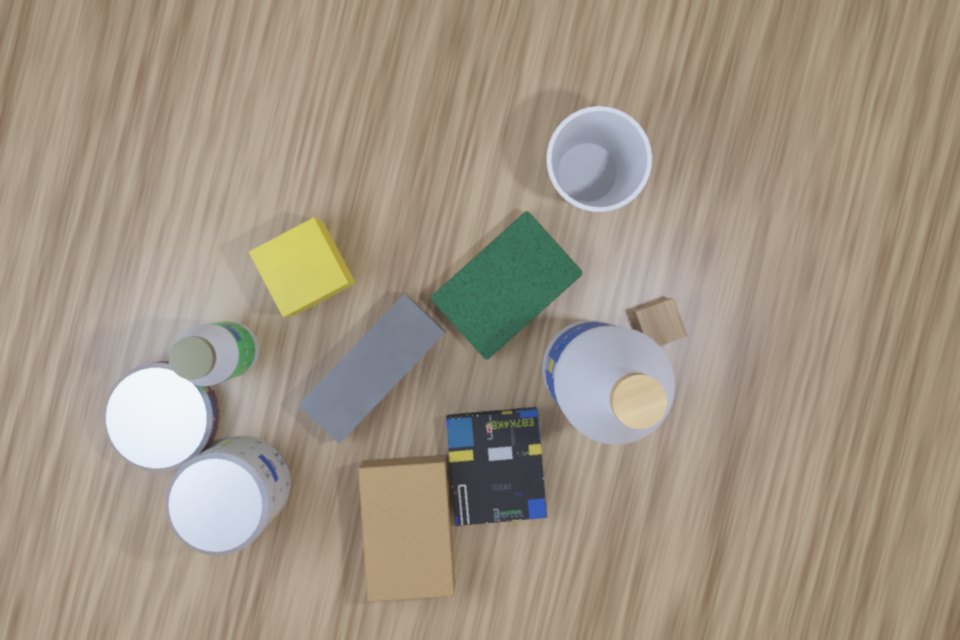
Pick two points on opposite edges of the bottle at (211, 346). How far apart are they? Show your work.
Physical span ≈ 4.3 cm
Opposite edges: (204, 324), (222, 380)
Apparent span = √((222 - 204)² + (380 - 324)²) = 59 px
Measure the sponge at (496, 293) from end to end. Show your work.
Physical span ≈ 10.2 cm
Opposite edges: (458, 328), (555, 241)
Apparent span = √((555 - 458)² + (328 - 241)²) = 130 px
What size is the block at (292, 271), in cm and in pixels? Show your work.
Physical span ≈ 5.9 cm
Opposite edges: (267, 285), (337, 249)
Apparent span = √((337 - 267)² + (285 - 249)²) = 79 px
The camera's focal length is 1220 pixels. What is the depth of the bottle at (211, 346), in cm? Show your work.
Distance from the camera = focal length · physical span / apparent span = 1220 · 4.3 / 59 = 88.9 cm
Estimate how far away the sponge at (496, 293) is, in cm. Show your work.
Distance from the camera = focal length · physical span / apparent span = 1220 · 10.2 / 130 = 95.7 cm
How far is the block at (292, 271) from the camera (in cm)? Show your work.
Distance from the camera = focal length · physical span / apparent span = 1220 · 5.9 / 79 = 91.1 cm
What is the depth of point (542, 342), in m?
0.971
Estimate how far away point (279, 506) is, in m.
0.927
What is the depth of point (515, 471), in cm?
94.4
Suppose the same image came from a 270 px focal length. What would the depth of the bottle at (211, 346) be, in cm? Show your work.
Distance from the camera = focal length · physical span / apparent span = 270 · 4.3 / 59 = 19.7 cm
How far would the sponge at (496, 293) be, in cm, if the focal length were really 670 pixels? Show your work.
Distance from the camera = focal length · physical span / apparent span = 670 · 10.2 / 130 = 52.6 cm
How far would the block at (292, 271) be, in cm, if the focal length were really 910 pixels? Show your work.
Distance from the camera = focal length · physical span / apparent span = 910 · 5.9 / 79 = 68.0 cm
